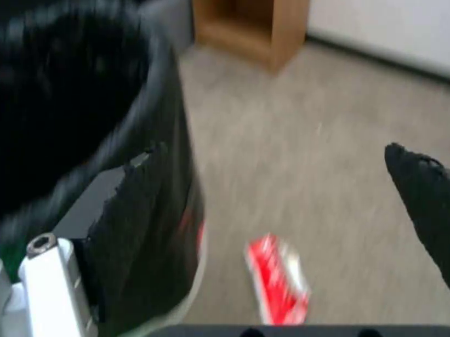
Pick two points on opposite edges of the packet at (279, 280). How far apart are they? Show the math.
Physical size ~ 10.2 cm
Edges: (254, 287), (303, 274)
Apparent size = sqrt((303 - 254)**2 + (287 - 274)**2) = 51 px
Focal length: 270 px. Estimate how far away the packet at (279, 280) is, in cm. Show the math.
Depth = focal length * physical size / apparent size = 270 * 10.2 / 51 = 54.0 cm
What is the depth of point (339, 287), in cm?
52.7
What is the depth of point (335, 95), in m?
0.984
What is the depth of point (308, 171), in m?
0.733
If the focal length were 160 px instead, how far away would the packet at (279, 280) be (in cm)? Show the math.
Depth = focal length * physical size / apparent size = 160 * 10.2 / 51 = 32.0 cm
